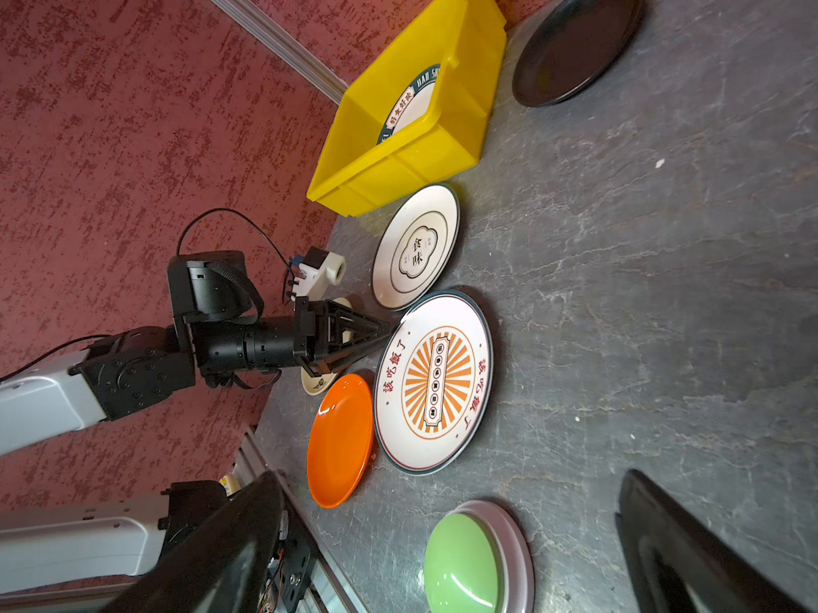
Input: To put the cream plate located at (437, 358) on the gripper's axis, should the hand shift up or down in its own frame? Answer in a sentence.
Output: In the gripper frame, pointing straight at the cream plate located at (437, 358) requires the gripper to move down.
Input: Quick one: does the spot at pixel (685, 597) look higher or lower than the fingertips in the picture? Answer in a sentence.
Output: In the picture, the spot at pixel (685, 597) appears lower than the fingertips.
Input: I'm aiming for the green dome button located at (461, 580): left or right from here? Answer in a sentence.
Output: To reach the green dome button located at (461, 580), the hand has to go right.
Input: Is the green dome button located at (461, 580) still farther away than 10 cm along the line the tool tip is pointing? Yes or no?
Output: No.
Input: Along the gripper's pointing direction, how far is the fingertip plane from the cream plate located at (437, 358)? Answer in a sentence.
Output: The fingertips would draw even with the cream plate located at (437, 358) after a forward move of 24.8 cm.
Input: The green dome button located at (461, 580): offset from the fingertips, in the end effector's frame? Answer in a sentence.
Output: Using the gripper's own axes, the move from the fingertips to the green dome button located at (461, 580) is 1.4 cm right, 18.6 cm down and 7.0 cm forward.
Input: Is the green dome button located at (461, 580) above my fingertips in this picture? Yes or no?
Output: No.
